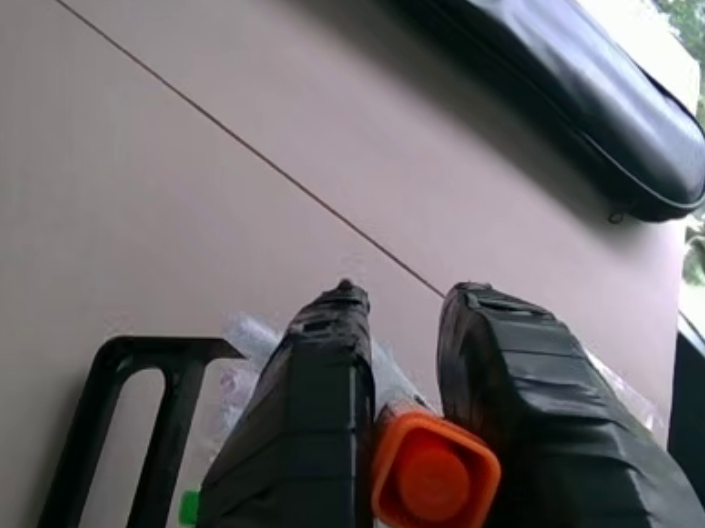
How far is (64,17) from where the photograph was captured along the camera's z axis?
0.921 feet

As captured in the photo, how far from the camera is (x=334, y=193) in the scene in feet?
1.08

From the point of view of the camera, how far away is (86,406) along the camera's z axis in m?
0.22

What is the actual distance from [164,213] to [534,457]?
235 millimetres

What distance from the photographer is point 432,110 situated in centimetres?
39.2

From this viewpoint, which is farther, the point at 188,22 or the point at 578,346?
the point at 188,22

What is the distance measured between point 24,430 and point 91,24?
0.16 metres

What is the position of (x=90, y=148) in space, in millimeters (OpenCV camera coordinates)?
(-99, -44, 268)

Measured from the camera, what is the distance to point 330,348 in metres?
0.08

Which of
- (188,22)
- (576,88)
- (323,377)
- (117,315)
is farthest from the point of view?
(576,88)

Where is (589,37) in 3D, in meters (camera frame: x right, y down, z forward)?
(0.145, -0.139, 0.441)

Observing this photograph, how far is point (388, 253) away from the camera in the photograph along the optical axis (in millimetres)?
338

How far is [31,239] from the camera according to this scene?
243mm

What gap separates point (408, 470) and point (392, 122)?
0.32m

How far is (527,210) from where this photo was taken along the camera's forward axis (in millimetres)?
409

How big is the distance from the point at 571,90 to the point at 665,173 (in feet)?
0.32

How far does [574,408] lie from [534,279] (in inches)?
13.28

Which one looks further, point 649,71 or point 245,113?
point 649,71

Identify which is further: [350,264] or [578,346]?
[350,264]

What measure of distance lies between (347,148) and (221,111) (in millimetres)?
66

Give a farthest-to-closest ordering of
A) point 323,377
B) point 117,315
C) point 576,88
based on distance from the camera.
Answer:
point 576,88 → point 117,315 → point 323,377

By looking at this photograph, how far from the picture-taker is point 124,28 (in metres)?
0.29

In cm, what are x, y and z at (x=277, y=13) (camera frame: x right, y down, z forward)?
(-3.7, -12.3, 34.9)
